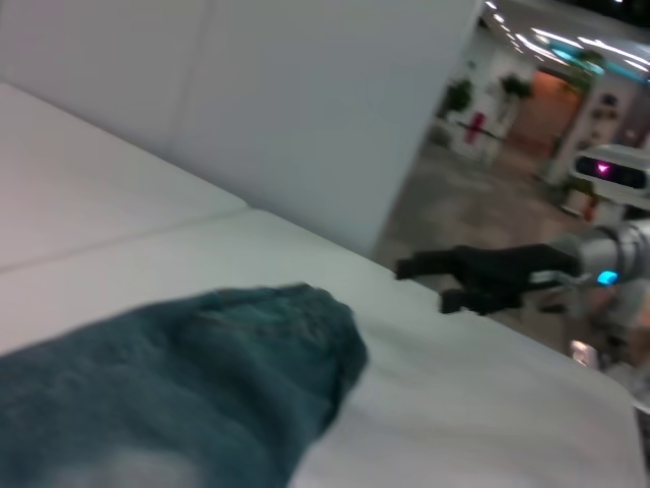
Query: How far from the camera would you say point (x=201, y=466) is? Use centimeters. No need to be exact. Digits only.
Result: 39
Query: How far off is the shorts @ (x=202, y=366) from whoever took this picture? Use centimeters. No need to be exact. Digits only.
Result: 47
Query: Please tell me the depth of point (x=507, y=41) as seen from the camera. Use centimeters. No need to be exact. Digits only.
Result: 517
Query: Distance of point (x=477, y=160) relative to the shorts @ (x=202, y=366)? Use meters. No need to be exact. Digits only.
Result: 5.18
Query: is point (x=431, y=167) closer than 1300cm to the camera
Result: yes
